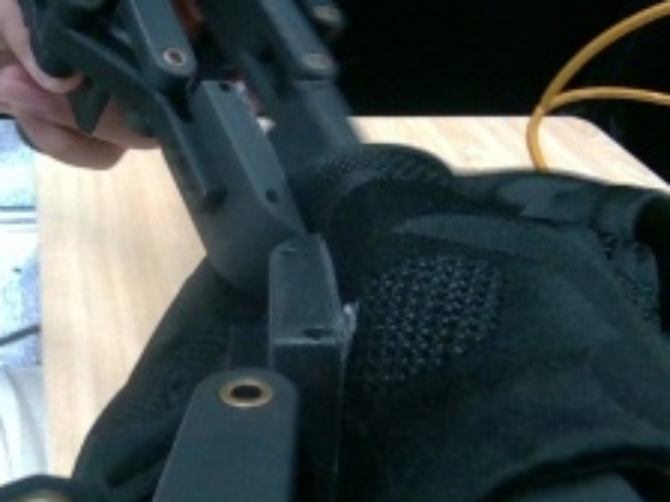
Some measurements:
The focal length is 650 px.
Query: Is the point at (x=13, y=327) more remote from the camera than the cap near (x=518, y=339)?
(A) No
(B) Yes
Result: B
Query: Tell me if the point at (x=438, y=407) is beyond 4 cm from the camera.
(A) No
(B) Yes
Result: B
